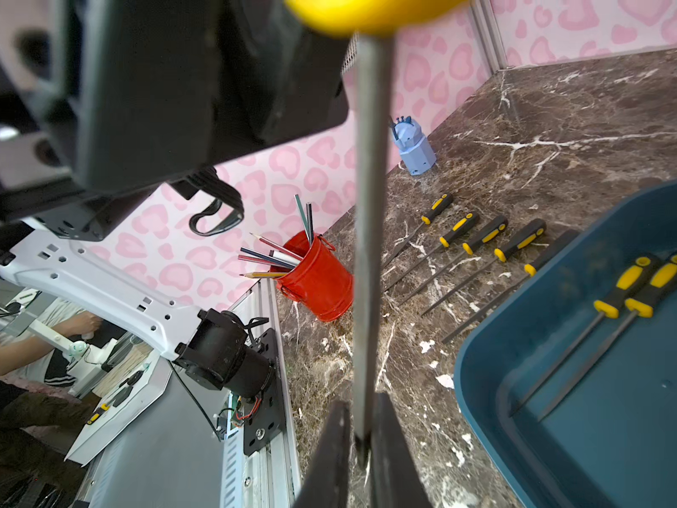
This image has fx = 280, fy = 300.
Q: Estimate the distance from the camera to point (639,202).
[a] 69.2 centimeters
[b] 12.3 centimeters
[c] 39.0 centimeters
[d] 21.9 centimeters
A: d
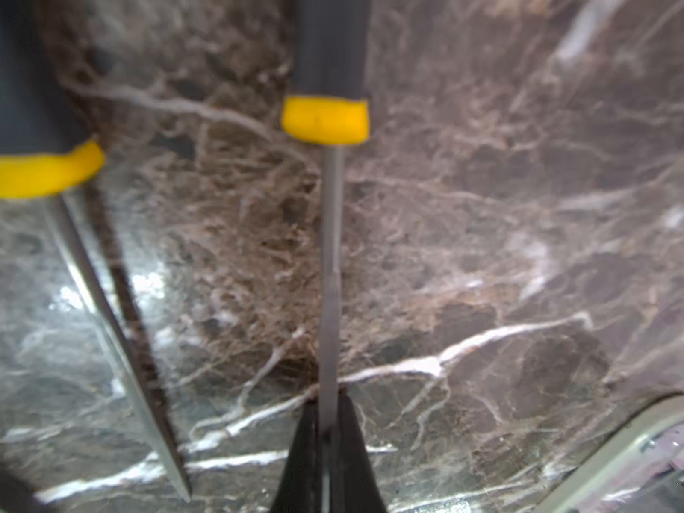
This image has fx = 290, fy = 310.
Q: Estimate the distance from the camera to point (339,443).
[a] 4.4 centimeters
[b] 25.7 centimeters
[c] 7.9 centimeters
[d] 14.3 centimeters
A: c
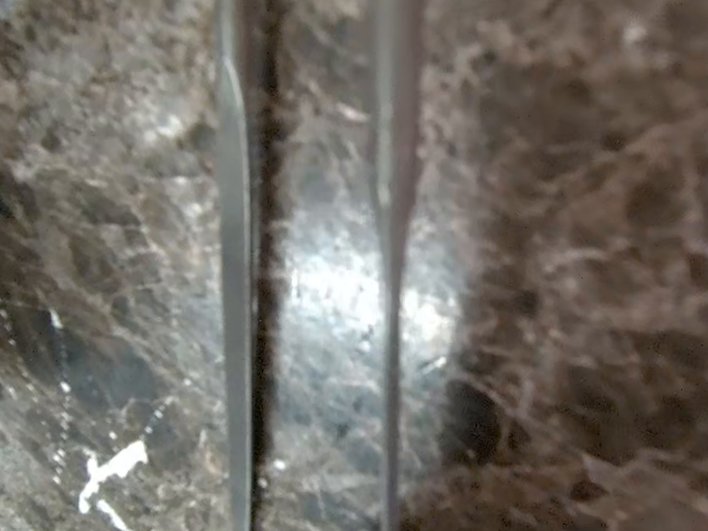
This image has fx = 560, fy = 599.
Q: Estimate the distance from the camera to point (219,480).
[a] 10.8 centimeters
[b] 21.8 centimeters
[c] 44.0 centimeters
A: a
